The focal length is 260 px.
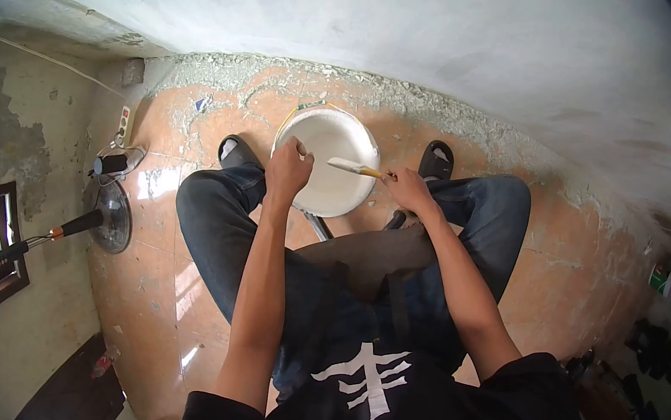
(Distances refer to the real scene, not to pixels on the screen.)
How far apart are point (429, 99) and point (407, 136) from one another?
0.547 feet

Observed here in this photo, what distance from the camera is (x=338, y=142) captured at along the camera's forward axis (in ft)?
2.61

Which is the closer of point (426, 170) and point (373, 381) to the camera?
point (373, 381)

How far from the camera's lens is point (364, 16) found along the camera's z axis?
44.3 cm

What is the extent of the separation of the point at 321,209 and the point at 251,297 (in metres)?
0.42

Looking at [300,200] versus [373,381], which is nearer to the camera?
[373,381]

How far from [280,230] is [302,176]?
104mm

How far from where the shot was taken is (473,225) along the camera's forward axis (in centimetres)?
43.5

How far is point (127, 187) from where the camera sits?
35.00 inches

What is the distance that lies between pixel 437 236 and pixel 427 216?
0.04m

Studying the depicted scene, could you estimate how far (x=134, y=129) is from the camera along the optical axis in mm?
841

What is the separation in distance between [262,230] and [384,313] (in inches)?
9.73

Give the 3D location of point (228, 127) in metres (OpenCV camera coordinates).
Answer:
(-0.383, -0.303, 0.858)

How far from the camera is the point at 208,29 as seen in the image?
57.9 cm

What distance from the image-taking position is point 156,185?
894 millimetres

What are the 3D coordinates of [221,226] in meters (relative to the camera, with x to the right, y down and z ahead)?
(-0.172, 0.024, 0.367)

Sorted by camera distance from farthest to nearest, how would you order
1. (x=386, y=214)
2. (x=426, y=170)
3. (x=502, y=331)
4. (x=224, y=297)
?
(x=386, y=214), (x=426, y=170), (x=224, y=297), (x=502, y=331)

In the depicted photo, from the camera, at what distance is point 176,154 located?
2.873 ft

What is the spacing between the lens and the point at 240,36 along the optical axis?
0.64 m

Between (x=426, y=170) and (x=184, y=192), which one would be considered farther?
(x=426, y=170)

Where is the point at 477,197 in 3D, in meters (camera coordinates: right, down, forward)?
(0.284, -0.027, 0.468)

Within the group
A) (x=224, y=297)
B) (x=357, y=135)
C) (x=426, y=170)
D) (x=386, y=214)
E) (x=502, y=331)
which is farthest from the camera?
(x=386, y=214)

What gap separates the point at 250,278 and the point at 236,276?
39 mm
